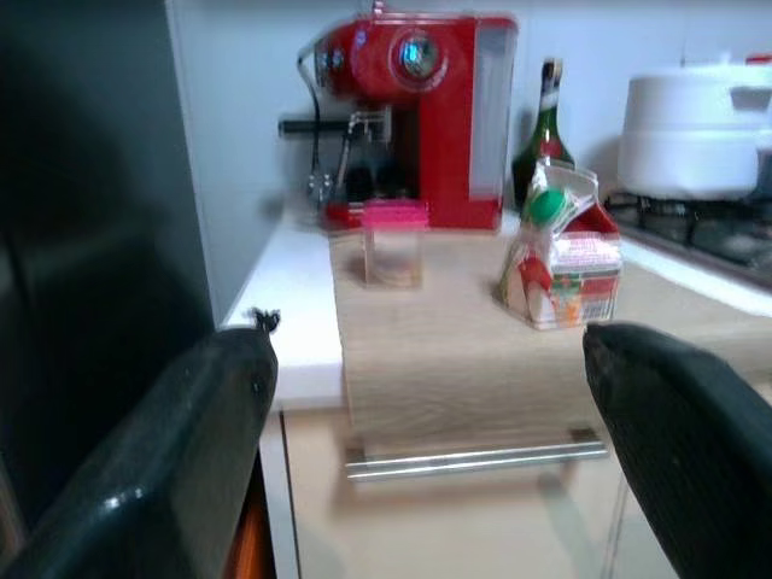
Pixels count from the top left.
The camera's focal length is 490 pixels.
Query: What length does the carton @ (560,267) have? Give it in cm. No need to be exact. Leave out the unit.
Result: 12
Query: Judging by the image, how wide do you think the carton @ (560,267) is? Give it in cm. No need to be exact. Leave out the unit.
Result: 8
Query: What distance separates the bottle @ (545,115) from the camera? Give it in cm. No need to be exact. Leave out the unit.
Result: 76
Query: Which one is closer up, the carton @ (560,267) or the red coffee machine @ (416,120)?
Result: carton
